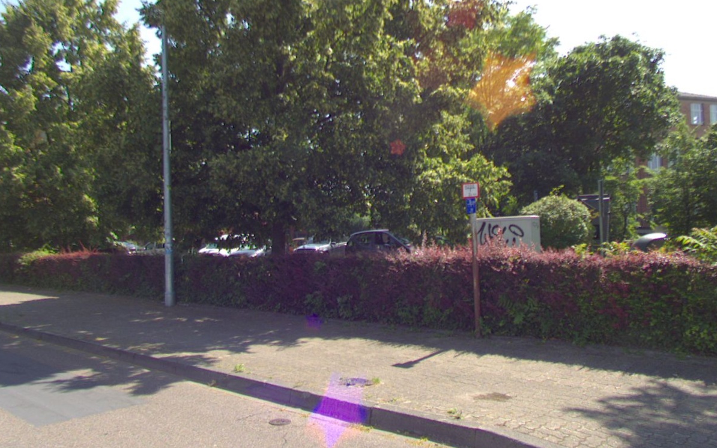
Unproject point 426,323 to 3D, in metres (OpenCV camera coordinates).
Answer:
(0.96, 1.38, 8.58)

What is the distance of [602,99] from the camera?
19.7 meters

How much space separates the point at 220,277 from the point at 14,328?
3686 mm

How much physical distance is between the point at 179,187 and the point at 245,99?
3.64m

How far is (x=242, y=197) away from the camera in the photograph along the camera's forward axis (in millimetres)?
11805

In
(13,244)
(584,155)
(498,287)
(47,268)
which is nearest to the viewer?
(498,287)

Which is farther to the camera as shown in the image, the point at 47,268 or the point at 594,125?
the point at 594,125

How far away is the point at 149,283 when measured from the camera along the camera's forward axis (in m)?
13.3

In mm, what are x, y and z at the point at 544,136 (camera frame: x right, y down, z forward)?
(6620, -3026, 21442)

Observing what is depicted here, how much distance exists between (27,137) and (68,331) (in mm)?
13162

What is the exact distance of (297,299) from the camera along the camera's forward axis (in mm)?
10262

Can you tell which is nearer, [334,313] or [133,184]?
[334,313]

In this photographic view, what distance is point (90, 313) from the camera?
11.9 meters

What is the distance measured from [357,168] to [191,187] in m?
4.59

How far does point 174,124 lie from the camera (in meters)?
12.7

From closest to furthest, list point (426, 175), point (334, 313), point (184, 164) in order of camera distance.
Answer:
point (334, 313) → point (426, 175) → point (184, 164)

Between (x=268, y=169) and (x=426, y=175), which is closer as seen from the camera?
(x=268, y=169)

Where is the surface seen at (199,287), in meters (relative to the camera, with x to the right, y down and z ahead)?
(-3.21, 1.26, 12.05)

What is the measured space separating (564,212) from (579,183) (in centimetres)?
571

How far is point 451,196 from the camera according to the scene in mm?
11764

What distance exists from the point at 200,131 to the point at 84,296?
573cm

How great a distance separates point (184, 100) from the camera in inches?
490

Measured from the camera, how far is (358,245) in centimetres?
1033
